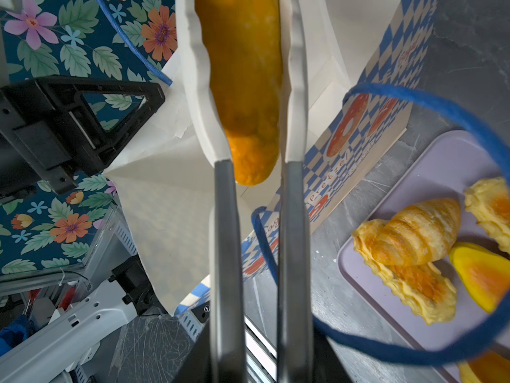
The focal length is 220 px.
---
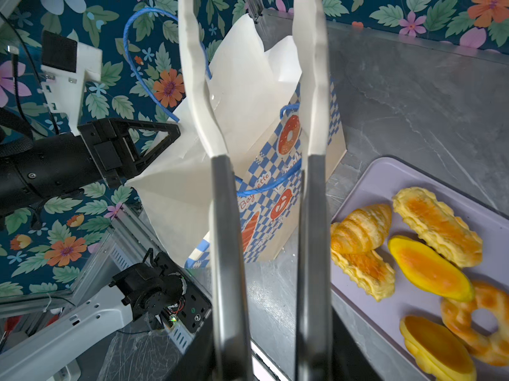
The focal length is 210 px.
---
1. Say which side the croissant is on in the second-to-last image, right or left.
right
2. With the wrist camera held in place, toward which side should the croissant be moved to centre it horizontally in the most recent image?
left
